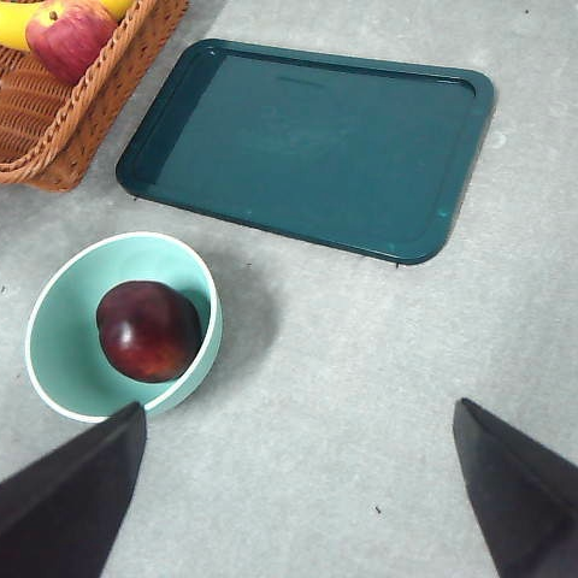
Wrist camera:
**To push the dark maroon plum away from the gripper, which side of it should your hand go on, right or left, as seen from the camera?**
right

**If you cut the picture in two and binned the half with the dark maroon plum, which half, right or left, did you bin?**
left

**Does the teal bowl @ (71, 376) lie within pixel columns 0 to width / 2?**
yes

